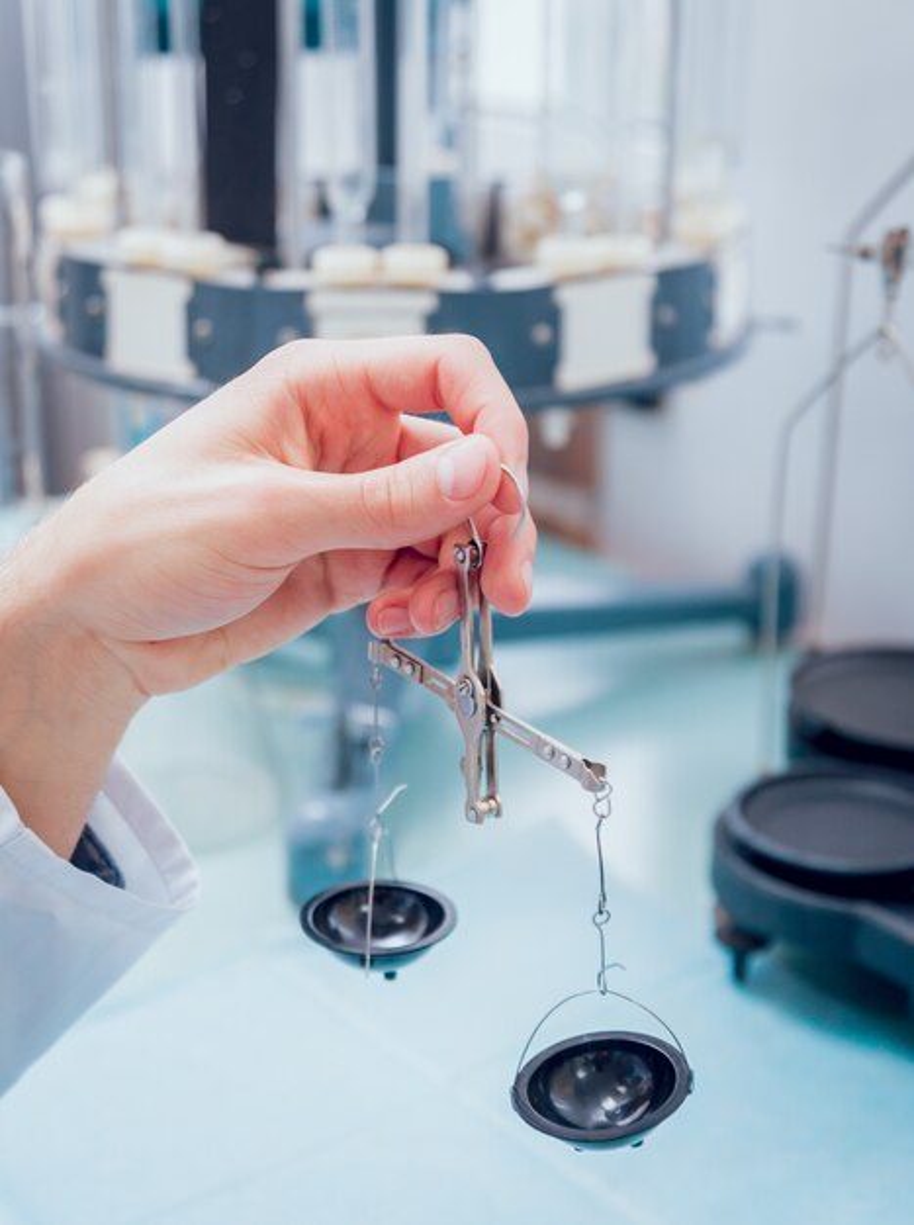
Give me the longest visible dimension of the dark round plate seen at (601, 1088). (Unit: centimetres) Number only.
5
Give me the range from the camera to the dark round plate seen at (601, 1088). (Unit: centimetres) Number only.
66
